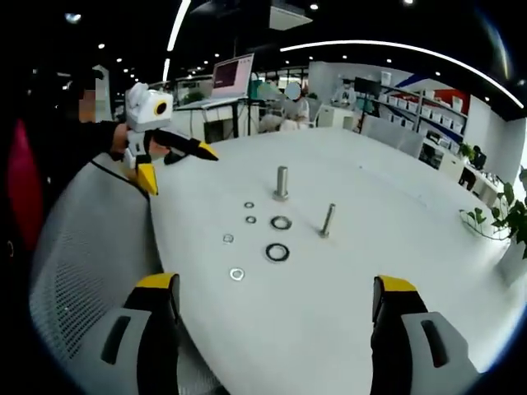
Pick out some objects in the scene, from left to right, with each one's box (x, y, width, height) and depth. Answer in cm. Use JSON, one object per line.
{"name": "laptop", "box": [175, 53, 79, 58], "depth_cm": 75.0}
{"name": "small metal nut", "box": [230, 267, 15, 14], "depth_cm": 20.8}
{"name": "silver metal bolt", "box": [273, 166, 15, 36], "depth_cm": 33.7}
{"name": "silver metal bolt", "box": [319, 203, 17, 35], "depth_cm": 26.5}
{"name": "white storage bin", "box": [381, 71, 11, 15], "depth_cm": 283.5}
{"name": "white storage bin", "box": [398, 98, 10, 11], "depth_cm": 289.2}
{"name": "white storage bin", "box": [404, 119, 10, 11], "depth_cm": 297.6}

